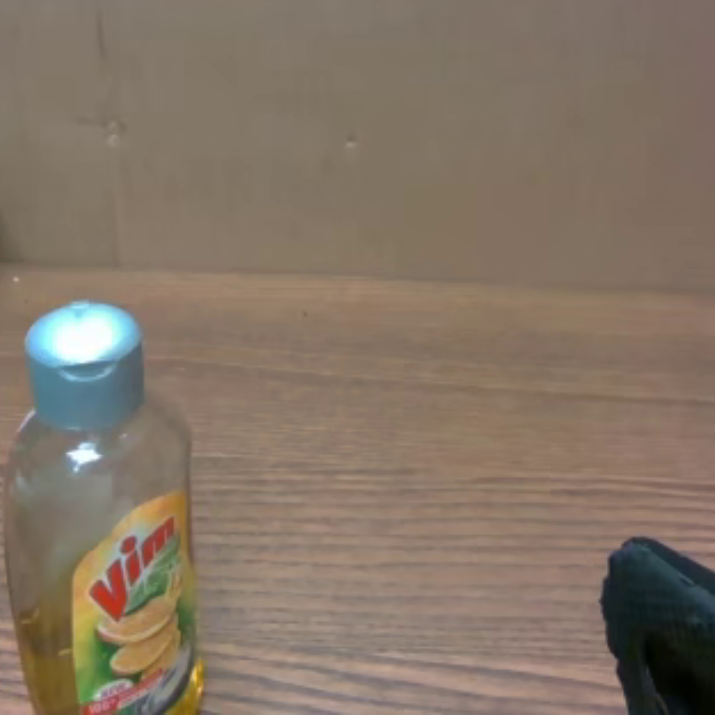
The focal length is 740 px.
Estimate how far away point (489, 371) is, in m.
0.49
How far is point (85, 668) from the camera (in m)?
0.22
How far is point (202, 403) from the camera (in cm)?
45.7
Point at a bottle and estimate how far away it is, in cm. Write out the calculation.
Pixel: (99, 517)
Endpoints: (5, 516), (188, 505)
Span in the image = sqrt((188 - 5)^2 + (516 - 505)^2) = 183 px
Real span ≈ 5.3 cm
Distance from the camera = focal length * real span / span in the image = 740 * 5.3 / 183 = 21.4 cm
